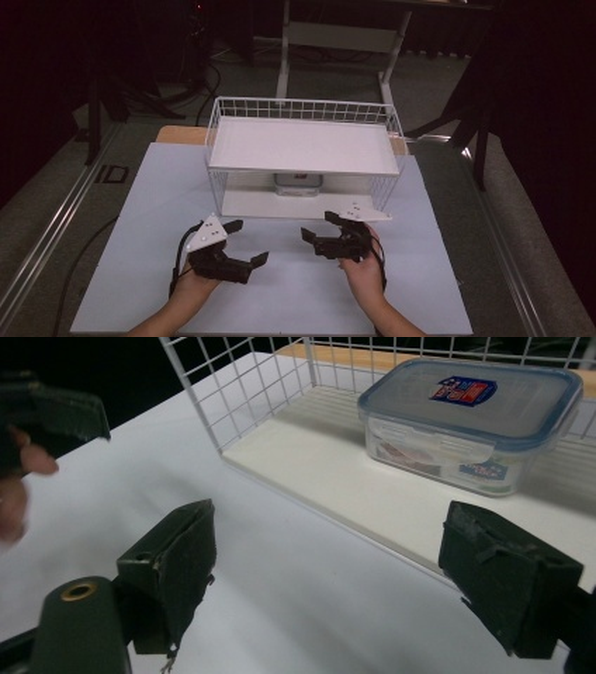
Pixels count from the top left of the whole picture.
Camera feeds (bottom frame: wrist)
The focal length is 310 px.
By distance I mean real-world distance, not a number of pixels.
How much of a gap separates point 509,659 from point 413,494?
112 mm

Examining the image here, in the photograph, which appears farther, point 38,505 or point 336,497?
point 38,505

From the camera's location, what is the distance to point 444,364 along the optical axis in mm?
238

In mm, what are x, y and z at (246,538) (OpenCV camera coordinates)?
(-41, 27, 247)

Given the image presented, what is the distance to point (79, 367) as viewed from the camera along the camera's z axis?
49.9cm

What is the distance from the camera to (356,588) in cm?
19.6

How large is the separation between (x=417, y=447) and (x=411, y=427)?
0.016 meters

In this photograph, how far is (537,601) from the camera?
6.2 cm

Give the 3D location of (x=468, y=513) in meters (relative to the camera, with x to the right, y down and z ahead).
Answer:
(0.046, 0.002, 0.082)

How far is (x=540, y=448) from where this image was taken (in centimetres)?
16.8

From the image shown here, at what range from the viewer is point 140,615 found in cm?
6.5

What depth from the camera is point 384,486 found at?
235mm

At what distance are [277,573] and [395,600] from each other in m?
0.081

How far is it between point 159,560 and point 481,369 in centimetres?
25.1

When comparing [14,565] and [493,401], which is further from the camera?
[14,565]

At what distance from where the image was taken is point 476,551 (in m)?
0.078

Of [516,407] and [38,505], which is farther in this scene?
[38,505]
